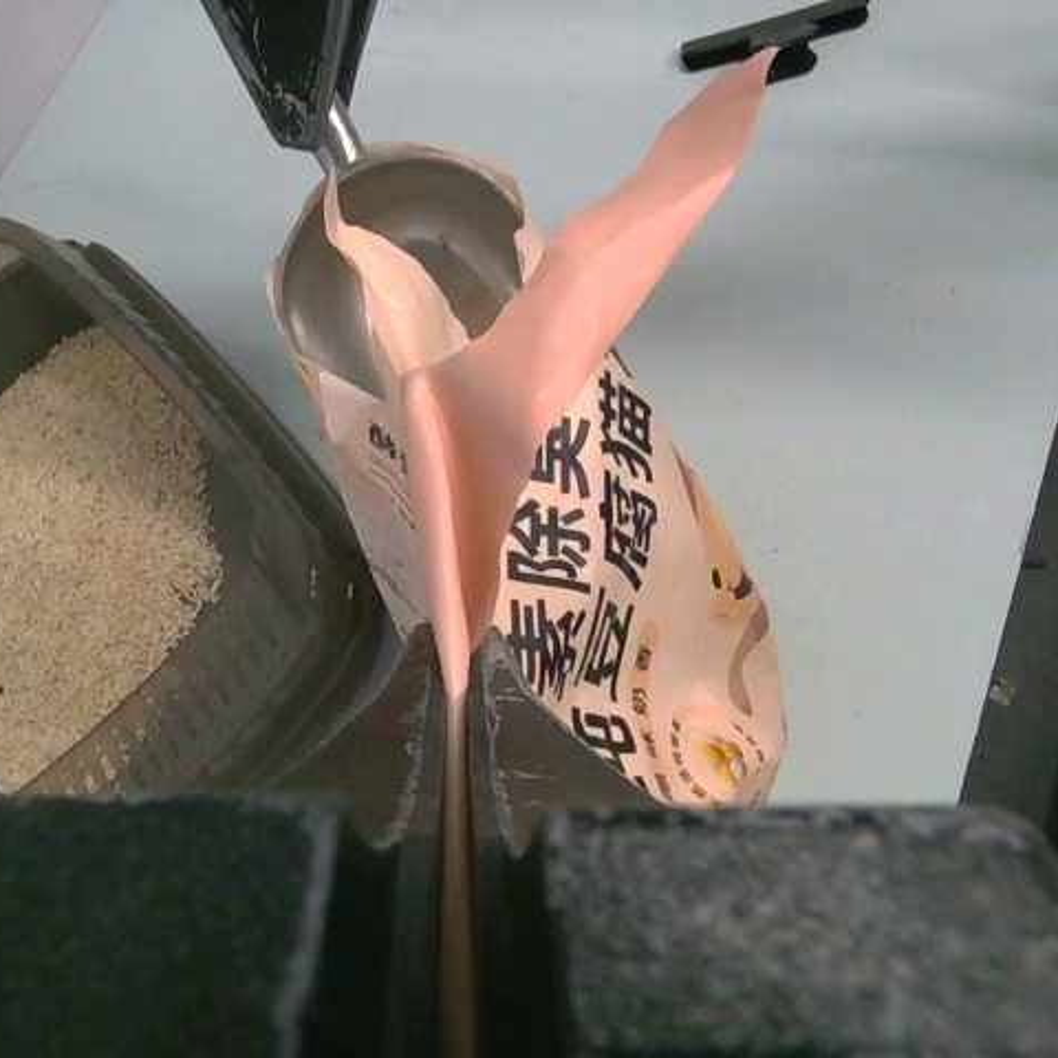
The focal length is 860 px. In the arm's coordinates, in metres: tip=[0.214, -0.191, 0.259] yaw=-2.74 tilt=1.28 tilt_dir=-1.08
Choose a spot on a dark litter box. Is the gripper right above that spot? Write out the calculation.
Dark litter box: at (276, 655)
Where the gripper would land: (625, 783)
Offset right in the image ≈ -0.131 m
Offset up in the image ≈ 0.048 m
Image right, in the arm's axes = (cos(yaw), sin(yaw)) = (cos(-2.74), sin(-2.74)) = (-0.920, -0.391)
Image up, in the arm's axes = (-sin(yaw), cos(yaw)) = (0.391, -0.920)
Move = offset right × image right + offset up × image up = -0.131 × (-0.920, -0.391) + 0.048 × (0.391, -0.920) = (0.139, 0.007) m
New position = tip + move = (0.214, -0.191) + (0.139, 0.007) = (0.353, -0.184) m
Distance to move = √(0.139² + 0.007²) = 0.139 m
Lined up (within 0.02 m)? 0.139 ≥ 0.02, so no
